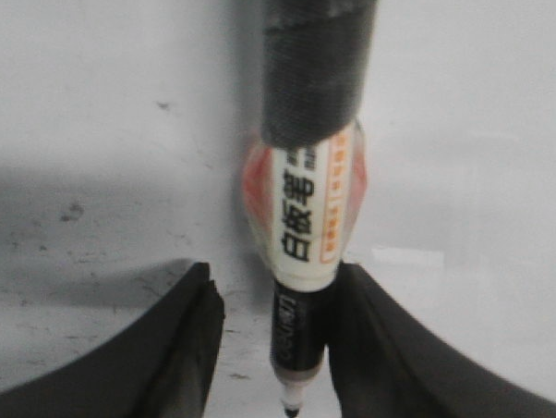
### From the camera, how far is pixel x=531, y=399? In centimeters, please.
~7 cm

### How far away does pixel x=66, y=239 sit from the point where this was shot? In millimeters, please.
~128 mm

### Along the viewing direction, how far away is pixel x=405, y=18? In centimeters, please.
~9 cm

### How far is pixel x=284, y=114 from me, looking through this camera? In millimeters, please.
~81 mm

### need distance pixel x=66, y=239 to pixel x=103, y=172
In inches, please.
~1 in

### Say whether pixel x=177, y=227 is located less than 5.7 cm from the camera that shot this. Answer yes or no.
No

